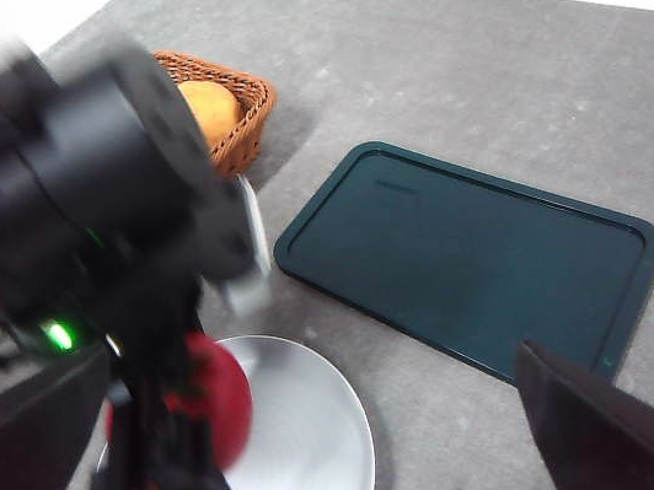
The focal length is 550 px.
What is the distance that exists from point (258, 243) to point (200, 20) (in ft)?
1.945

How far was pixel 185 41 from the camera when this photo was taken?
0.712 meters

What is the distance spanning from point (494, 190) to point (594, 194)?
75 mm

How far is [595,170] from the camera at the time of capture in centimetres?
46.2

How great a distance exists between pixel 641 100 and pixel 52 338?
508mm

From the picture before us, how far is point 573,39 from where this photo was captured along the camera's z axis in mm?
564

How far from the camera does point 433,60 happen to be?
588mm

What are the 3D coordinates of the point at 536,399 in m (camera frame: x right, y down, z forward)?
(0.041, 0.031, 0.112)

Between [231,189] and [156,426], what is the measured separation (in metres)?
0.107

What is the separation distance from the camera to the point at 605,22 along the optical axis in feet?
1.876

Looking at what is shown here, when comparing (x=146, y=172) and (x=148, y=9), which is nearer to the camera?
(x=146, y=172)

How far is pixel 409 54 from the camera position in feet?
1.980

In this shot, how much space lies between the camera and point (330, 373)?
15.08 inches

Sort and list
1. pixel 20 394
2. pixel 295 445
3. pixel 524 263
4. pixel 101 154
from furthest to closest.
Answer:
1. pixel 524 263
2. pixel 295 445
3. pixel 101 154
4. pixel 20 394

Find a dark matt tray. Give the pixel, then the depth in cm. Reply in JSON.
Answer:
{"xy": [466, 259], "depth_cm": 43.0}

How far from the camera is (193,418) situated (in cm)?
25.9

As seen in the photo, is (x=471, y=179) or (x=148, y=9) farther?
(x=148, y=9)

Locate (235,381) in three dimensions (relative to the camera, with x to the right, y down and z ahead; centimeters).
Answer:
(-4.8, 7.2, 29.4)
